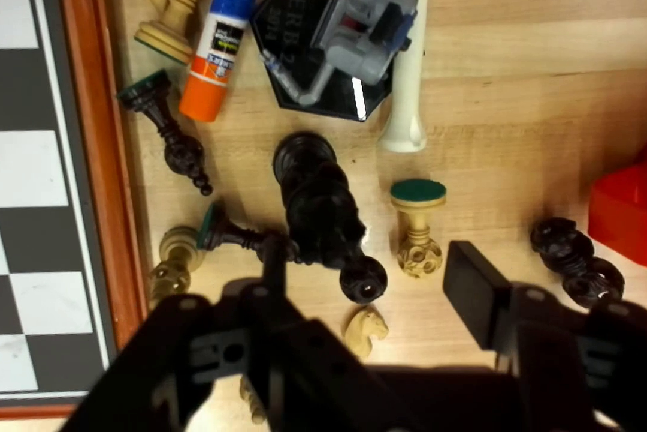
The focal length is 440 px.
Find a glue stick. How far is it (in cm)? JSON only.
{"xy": [215, 66], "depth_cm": 21.5}
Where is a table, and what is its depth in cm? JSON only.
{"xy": [506, 150], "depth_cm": 25.6}
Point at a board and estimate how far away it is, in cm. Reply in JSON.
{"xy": [105, 180], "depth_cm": 23.2}
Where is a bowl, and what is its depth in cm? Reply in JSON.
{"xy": [632, 222], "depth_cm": 21.4}
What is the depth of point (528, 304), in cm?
11.8
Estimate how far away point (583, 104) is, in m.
0.25
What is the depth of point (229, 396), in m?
0.30
